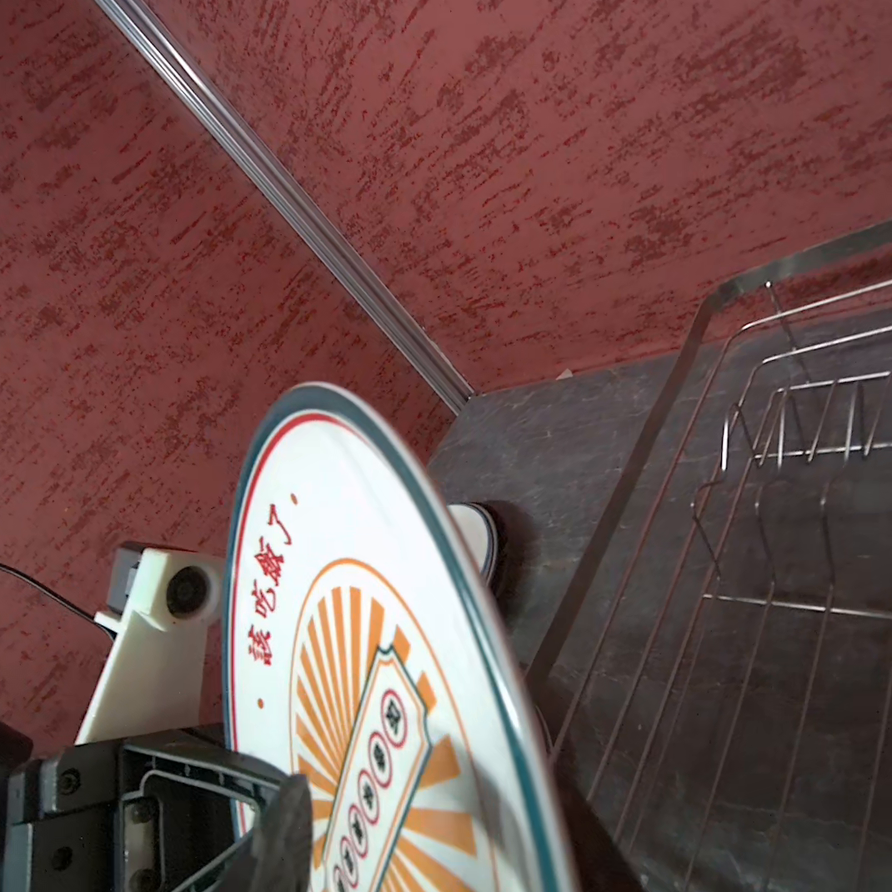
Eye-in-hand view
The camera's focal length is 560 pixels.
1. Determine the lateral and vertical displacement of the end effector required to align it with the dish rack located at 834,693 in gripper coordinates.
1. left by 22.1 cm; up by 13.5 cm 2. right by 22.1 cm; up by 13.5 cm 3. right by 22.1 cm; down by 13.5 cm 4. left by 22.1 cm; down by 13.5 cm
3
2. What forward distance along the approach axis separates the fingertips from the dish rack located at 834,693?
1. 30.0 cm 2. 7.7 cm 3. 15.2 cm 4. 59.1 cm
3
